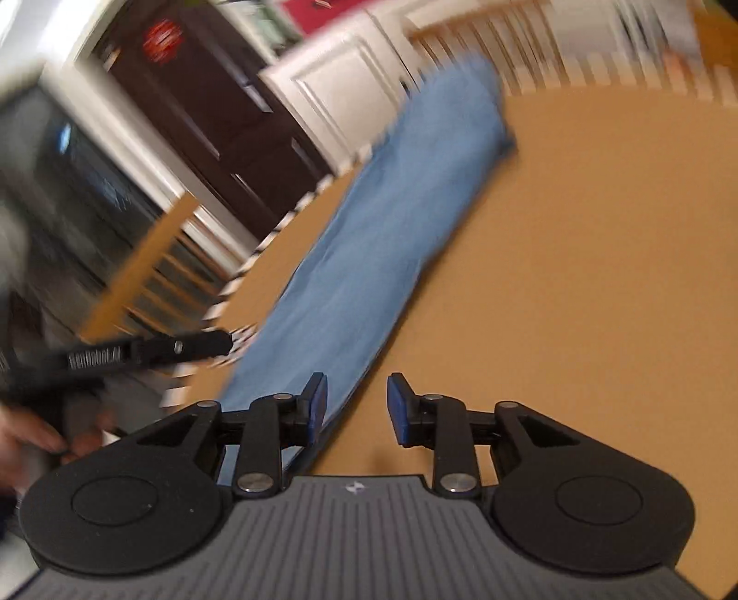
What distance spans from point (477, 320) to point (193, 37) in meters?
1.92

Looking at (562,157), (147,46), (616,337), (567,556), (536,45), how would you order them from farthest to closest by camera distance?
(147,46) → (536,45) → (562,157) → (616,337) → (567,556)

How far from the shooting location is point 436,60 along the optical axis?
836mm

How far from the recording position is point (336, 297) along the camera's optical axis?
300mm

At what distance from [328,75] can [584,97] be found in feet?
3.09

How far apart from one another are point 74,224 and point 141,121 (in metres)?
0.73

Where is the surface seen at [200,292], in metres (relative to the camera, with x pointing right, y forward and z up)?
(-0.989, 2.024, 0.094)

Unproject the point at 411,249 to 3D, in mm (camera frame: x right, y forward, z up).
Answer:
(45, 283, 49)

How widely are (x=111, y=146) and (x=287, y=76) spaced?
1.30 m

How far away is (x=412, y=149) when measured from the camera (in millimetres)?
408

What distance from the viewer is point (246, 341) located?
352 mm

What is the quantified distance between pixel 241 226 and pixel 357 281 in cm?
203.4

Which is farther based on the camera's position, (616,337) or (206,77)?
(206,77)

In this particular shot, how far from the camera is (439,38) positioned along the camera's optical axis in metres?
0.76

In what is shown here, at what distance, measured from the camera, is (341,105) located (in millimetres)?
1044

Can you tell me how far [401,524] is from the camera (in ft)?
0.16

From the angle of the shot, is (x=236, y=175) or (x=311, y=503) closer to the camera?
(x=311, y=503)

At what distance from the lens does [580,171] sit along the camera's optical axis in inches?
8.95

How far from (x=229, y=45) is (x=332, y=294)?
1.70m

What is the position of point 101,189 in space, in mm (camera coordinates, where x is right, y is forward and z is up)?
(-1480, 1501, 686)

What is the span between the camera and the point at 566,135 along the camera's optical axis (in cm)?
26.0

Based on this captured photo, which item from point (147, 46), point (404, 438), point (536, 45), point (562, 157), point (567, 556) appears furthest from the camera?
point (147, 46)
